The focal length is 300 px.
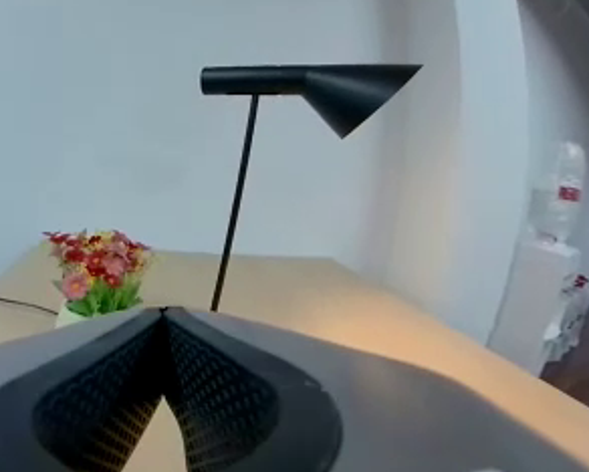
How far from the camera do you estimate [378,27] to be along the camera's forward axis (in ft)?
3.57

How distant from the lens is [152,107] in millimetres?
771

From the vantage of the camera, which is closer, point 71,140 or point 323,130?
point 71,140

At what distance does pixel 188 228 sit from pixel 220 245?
119 mm

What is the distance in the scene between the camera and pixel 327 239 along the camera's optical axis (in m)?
1.16

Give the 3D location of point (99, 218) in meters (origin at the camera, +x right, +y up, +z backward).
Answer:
(-0.565, 0.030, -0.781)

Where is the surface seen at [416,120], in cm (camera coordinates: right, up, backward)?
(49.5, 41.9, -119.3)

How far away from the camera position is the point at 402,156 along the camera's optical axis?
4.120ft

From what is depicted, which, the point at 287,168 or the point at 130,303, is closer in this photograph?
the point at 130,303

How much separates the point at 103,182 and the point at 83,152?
0.11 m

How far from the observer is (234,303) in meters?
0.67

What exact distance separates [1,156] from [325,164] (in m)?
1.07

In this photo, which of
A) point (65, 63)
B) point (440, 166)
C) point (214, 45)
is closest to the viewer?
point (65, 63)

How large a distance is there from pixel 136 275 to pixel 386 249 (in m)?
1.10

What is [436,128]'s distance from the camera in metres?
1.12

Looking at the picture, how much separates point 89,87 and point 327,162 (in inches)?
32.58

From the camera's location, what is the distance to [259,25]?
86.5 cm

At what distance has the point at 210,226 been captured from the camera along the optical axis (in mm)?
945

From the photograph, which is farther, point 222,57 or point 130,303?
point 222,57

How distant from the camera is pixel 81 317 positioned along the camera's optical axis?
342mm

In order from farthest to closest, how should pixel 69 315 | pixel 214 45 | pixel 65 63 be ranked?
pixel 214 45 → pixel 65 63 → pixel 69 315

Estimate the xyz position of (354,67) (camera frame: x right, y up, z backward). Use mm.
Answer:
(91, 211, -381)

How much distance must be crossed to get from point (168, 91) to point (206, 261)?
0.53 meters
